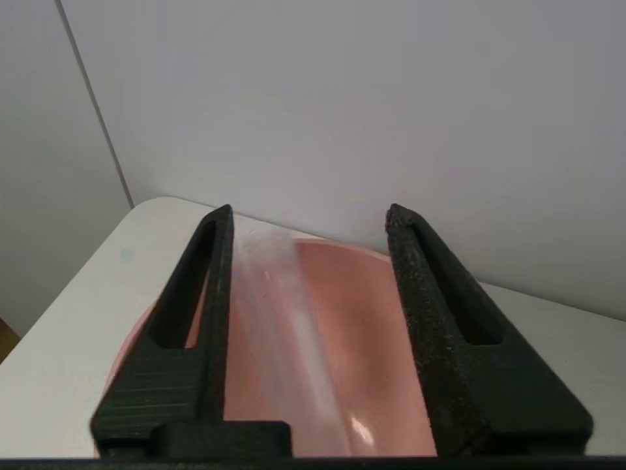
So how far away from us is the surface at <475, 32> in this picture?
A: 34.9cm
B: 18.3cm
B
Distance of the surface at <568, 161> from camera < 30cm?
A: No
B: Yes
B
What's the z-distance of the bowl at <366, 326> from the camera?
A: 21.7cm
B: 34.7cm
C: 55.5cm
A
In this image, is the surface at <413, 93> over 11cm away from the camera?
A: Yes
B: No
A
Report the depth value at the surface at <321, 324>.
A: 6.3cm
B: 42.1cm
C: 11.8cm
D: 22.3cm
D
